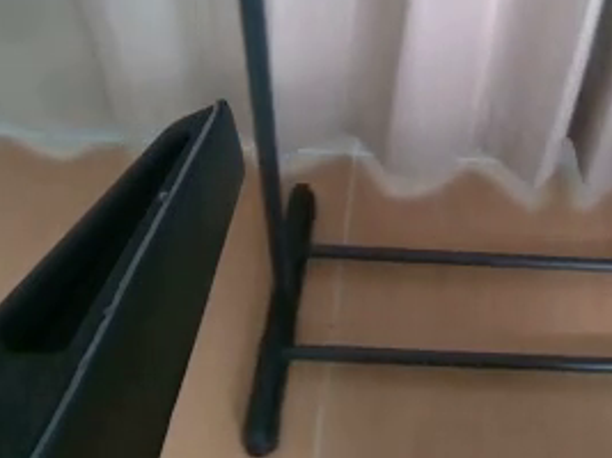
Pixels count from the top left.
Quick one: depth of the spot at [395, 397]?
Approx. 95.1 cm
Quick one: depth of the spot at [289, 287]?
Approx. 100.4 cm
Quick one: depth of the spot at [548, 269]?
Approx. 105.1 cm
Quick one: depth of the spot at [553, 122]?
Approx. 102.5 cm
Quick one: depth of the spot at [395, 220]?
Approx. 113.9 cm
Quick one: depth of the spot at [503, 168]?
Approx. 117.2 cm
